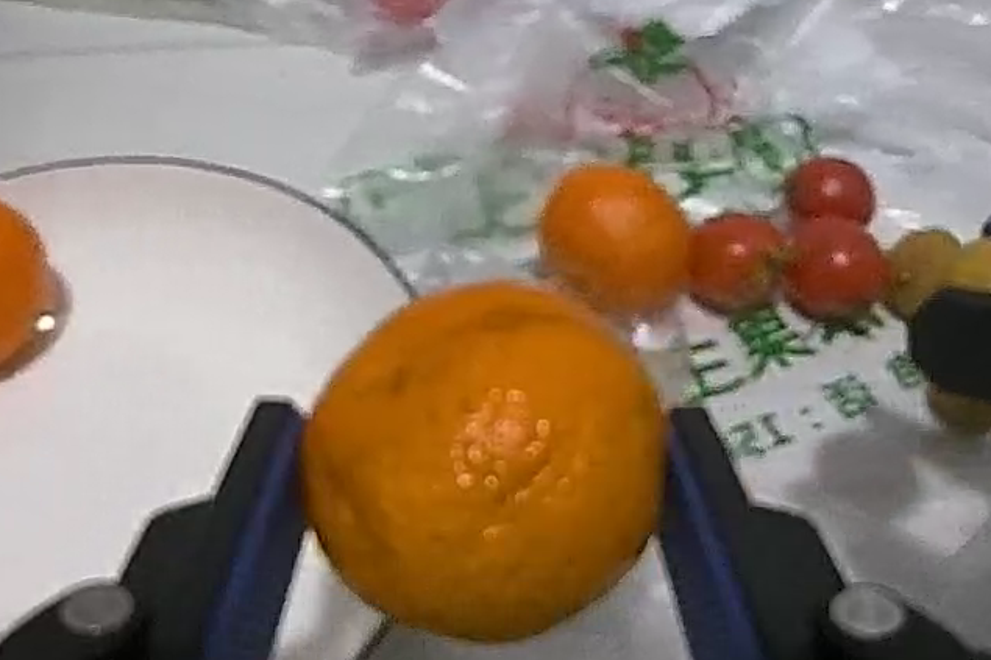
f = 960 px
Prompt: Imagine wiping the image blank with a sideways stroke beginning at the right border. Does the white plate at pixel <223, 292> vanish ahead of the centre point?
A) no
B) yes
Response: A) no

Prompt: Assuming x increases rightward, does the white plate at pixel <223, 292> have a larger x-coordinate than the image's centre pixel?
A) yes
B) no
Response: B) no

